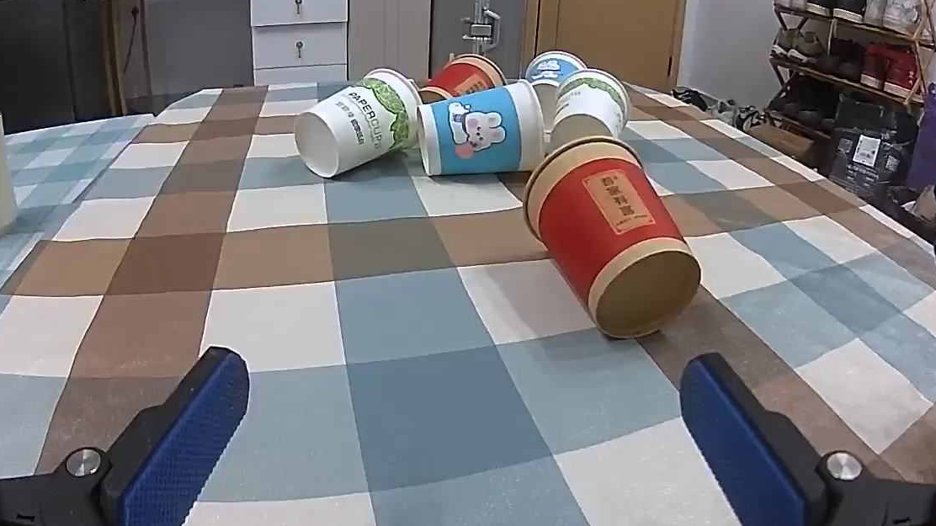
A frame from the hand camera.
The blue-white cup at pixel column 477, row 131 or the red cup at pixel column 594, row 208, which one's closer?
The red cup
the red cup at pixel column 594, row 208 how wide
About 58 millimeters
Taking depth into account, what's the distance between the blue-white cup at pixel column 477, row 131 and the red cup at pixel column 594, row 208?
About 154 millimeters
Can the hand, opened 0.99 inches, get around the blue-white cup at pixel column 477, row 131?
No
